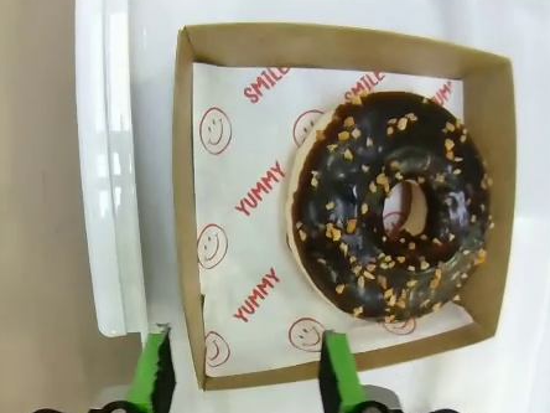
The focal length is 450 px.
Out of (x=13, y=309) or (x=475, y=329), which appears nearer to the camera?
(x=13, y=309)

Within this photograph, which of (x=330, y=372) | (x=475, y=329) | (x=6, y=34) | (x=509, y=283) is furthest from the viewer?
(x=509, y=283)

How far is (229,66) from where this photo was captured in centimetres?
16.8

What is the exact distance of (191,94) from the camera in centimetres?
16.3

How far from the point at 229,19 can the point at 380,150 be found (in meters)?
0.077

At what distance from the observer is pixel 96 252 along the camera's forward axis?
14.7cm

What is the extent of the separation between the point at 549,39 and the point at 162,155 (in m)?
0.225

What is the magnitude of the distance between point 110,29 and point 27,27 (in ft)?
0.151

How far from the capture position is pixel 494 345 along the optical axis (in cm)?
23.5

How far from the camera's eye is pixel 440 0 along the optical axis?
0.193m

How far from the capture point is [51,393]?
17.4 centimetres

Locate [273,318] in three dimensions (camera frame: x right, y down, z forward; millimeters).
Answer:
(0, 48, 189)

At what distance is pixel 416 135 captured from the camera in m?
0.162

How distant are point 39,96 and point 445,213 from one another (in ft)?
0.550

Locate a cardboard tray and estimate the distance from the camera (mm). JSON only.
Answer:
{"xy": [336, 40], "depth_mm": 156}

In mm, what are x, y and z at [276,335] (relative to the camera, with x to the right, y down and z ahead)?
(1, 56, 190)

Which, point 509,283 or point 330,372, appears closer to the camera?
point 330,372

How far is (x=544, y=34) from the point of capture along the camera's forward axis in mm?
215
